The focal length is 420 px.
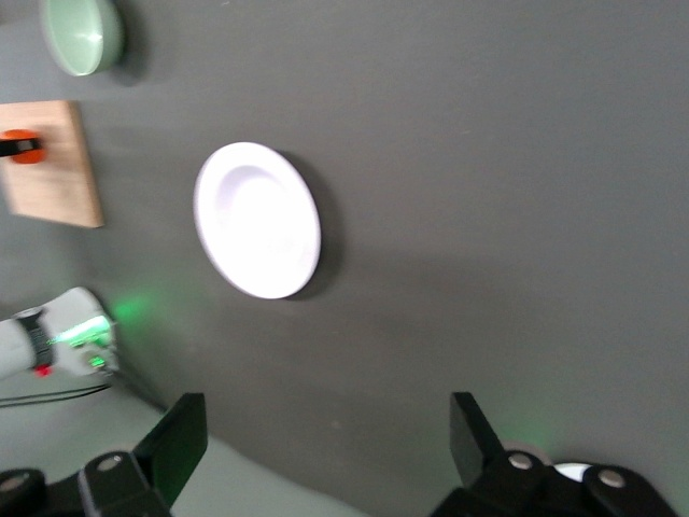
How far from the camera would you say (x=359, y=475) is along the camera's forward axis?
669 millimetres

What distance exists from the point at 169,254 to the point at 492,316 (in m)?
0.558

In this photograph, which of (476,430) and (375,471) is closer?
(476,430)

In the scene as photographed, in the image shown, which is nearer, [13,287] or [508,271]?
[508,271]

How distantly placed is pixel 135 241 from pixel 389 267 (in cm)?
52.6

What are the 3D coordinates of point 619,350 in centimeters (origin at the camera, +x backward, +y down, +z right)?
(-41.6, 9.1, 27.4)

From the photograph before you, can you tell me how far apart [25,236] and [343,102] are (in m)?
0.955

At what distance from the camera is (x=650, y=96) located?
0.345m

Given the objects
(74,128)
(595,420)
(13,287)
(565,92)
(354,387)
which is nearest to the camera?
(565,92)

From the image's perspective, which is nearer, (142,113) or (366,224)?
(366,224)

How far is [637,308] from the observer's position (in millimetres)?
397

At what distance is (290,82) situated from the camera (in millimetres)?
513

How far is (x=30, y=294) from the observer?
110.6 cm

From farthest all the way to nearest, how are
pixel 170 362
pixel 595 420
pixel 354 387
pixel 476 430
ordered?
pixel 170 362, pixel 354 387, pixel 595 420, pixel 476 430

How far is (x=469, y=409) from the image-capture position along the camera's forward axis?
0.431ft

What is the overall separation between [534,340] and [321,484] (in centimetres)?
47.8

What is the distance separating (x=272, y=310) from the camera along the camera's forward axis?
65.3 cm

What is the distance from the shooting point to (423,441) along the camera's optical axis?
58.0cm

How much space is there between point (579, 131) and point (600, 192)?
0.194ft

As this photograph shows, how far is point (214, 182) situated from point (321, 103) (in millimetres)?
196

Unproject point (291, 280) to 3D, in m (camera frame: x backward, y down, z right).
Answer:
(-0.572, 0.028, -0.077)

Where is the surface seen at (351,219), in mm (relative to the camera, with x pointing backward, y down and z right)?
(-530, -52, 5)

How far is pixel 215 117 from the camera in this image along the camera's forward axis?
1.939ft
